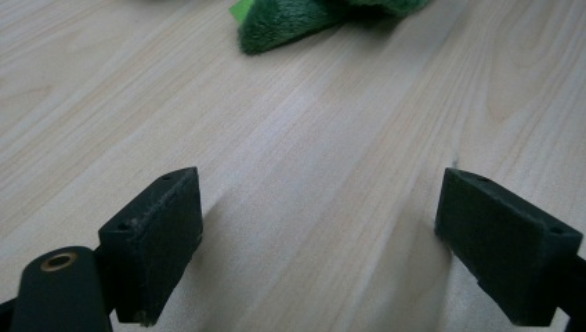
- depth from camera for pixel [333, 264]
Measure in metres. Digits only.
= 0.098
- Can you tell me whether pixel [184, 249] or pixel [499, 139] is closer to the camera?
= pixel [184, 249]
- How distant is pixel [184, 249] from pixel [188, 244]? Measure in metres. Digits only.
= 0.003
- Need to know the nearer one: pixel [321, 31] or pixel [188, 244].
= pixel [188, 244]
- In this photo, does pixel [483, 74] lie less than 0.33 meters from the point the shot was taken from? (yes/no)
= Yes
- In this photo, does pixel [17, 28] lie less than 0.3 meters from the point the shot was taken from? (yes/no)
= Yes
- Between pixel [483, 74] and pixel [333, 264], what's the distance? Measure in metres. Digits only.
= 0.112
